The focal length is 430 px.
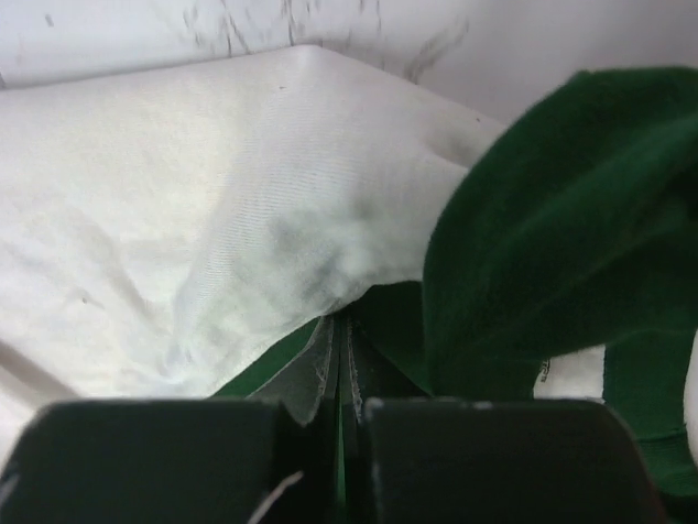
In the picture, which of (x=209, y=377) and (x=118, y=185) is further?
(x=209, y=377)

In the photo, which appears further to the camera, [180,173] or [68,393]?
[68,393]

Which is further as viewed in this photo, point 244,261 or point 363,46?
point 244,261

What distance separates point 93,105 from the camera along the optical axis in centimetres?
13.3

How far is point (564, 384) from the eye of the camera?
0.483ft

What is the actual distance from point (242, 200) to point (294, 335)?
50 millimetres

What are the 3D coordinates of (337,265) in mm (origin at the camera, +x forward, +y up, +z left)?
(132, -1, 4)

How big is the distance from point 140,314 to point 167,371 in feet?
0.085

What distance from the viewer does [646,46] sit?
0.322ft

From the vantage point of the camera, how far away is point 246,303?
0.146 m

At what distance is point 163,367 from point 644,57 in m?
0.185

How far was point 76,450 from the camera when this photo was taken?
3.2cm

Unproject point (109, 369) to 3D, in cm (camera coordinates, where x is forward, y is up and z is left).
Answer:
(18.4, -4.6, 10.3)

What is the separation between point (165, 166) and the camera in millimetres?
138

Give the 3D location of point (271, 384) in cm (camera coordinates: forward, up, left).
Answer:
(8.6, -2.4, 1.5)

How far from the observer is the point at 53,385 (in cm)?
19.8

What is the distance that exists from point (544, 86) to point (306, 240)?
0.075m

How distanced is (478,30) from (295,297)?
9.1 centimetres

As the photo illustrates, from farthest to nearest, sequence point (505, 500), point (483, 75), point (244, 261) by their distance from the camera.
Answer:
point (244, 261) → point (483, 75) → point (505, 500)

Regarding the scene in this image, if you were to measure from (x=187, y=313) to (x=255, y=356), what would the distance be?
0.095 ft

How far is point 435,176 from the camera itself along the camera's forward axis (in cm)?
10.9

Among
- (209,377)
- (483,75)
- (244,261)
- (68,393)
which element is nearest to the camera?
(483,75)

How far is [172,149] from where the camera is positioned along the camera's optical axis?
13.5 cm
